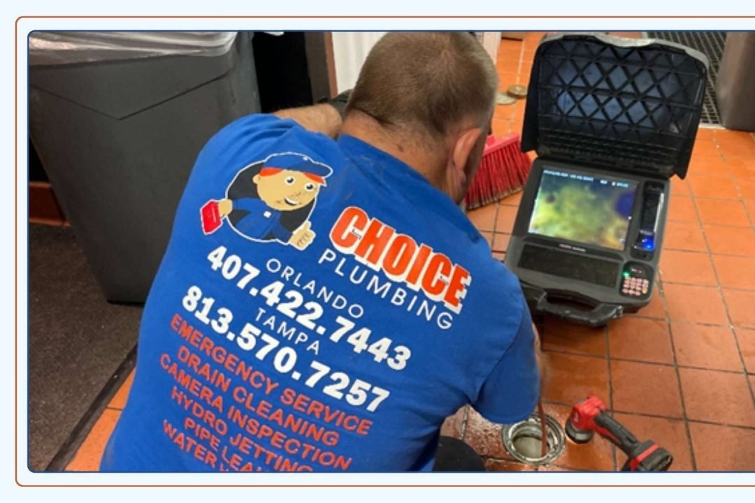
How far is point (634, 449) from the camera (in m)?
1.163
